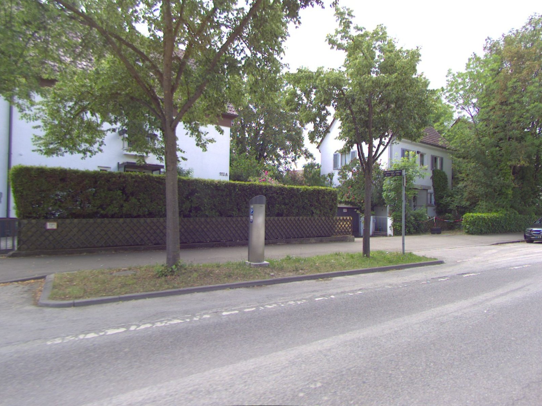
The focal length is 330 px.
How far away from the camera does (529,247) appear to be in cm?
1406

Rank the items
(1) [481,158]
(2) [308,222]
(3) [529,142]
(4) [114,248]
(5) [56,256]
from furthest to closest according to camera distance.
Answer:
(3) [529,142]
(1) [481,158]
(2) [308,222]
(4) [114,248]
(5) [56,256]

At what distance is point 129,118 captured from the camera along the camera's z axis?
9336 mm

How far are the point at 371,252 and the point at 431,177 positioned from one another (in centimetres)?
2072

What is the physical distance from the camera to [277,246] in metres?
11.8

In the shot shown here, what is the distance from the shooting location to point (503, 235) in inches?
733

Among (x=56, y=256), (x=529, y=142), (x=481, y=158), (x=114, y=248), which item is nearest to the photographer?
(x=56, y=256)

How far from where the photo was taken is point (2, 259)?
803 centimetres

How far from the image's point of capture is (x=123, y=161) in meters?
14.0

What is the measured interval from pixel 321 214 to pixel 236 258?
5.97 meters

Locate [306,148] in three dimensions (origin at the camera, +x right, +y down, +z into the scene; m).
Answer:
(3.28, -4.93, 31.35)

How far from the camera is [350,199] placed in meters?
22.6

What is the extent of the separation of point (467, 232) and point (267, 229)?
13.5 meters

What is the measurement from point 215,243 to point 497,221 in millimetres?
19905

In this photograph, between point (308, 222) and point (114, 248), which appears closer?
point (114, 248)

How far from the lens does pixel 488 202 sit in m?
22.9

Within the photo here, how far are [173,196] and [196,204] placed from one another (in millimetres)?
4405

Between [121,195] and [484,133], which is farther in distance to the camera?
[484,133]

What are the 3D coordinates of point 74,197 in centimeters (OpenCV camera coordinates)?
(-605, -18, 1015)

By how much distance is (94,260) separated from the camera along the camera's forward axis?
8381 millimetres

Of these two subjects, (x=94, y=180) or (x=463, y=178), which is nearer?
(x=94, y=180)

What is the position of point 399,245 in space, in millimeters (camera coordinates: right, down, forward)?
(5349, 1689, 14023)

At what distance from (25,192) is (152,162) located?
6096 mm
